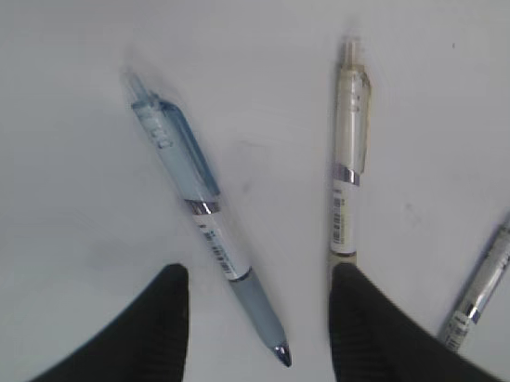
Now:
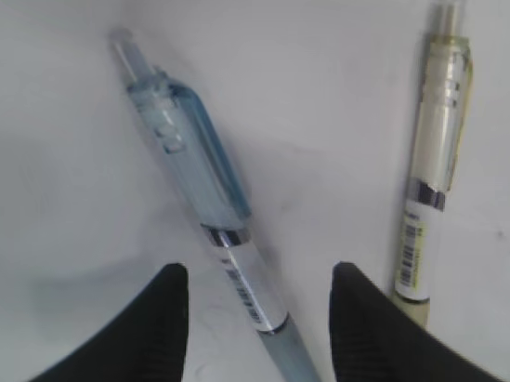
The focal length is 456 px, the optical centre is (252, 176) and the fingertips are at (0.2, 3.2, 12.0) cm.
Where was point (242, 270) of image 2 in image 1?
[215, 232]
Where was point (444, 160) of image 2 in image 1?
[355, 149]
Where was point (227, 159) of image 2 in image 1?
[201, 152]
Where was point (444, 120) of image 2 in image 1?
[352, 121]
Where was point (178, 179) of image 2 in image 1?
[167, 167]
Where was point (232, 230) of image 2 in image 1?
[207, 203]
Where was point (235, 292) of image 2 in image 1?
[210, 249]
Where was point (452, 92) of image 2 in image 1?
[355, 101]
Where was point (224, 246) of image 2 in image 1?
[200, 214]
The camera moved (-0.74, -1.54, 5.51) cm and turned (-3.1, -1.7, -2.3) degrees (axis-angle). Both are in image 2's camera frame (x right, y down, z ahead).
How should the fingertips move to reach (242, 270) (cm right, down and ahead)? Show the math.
In image 1: (215, 232)
Lens distortion: small
Without the rotation = (215, 232) rotated by (3.1, 1.7, 2.3) degrees = (227, 206)
Shift in y = 206 - 270 = -64 px
Pixels from centre = 206 - 176 = 30 px
Depth = (focal length * move down - pixels from centre * move ahead) / shift = (456 * (-1.54) - 30 * 5.51) / (-64) = (-702.24 - 165.3) / (-64) = -867.54 / (-64) = 13.6 cm
Right of the camera = (x - centre x) * depth / focal length = (242 - 252) * 13.6 / 456 = -0.3 cm
Down from the camera = (y - centre y) * depth / focal length = (270 - 176) * 13.6 / 456 = 2.8 cm
From the fingertips = (right, down, depth) - fingertips = (-0.3, 2.8, 13.6) - (0.2, 3.2, 12.0) = (-0.5, -0.4, 1.6) cm
Between the fingers? maybe
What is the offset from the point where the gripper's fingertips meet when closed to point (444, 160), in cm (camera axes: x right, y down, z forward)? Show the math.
In image 1: (355, 149)
Lens distortion: small
Without the rotation = (355, 149) rotated by (3.1, 1.7, 2.3) degrees = (371, 128)
Shift in x = 371 - 444 = -73 px
Pixels from centre = 371 - 252 = 119 px
Depth = (focal length * move right - pixels from centre * move ahead) / shift = (456 * (-0.74) - 119 * 5.51) / (-73) = (-337.44 - 655.69) / (-73) = -993.13 / (-73) = 13.6 cm
Right of the camera = (x - centre x) * depth / focal length = (444 - 252) * 13.6 / 456 = 5.7 cm
Down from the camera = (y - centre y) * depth / focal length = (160 - 176) * 13.6 / 456 = -0.5 cm
From the fingertips = (right, down, depth) - fingertips = (5.7, -0.5, 13.6) - (0.2, 3.2, 12.0) = (5.5, -3.7, 1.6) cm
Between the fingers? no
